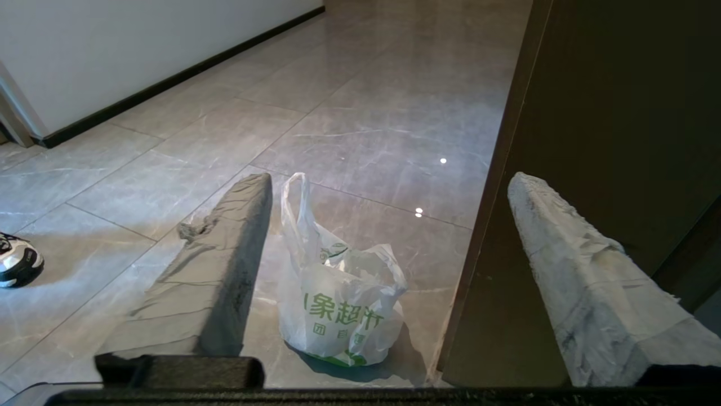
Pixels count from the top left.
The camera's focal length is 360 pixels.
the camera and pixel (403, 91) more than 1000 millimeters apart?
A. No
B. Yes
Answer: B
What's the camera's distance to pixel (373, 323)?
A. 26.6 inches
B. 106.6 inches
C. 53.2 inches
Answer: A
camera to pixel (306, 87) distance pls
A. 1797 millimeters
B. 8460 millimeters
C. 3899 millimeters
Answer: A
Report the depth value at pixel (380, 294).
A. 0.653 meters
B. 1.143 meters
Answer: A
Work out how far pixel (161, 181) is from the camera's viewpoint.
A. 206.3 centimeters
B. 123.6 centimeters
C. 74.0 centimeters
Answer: B
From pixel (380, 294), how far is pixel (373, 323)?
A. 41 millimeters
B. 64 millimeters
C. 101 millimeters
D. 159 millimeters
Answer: B
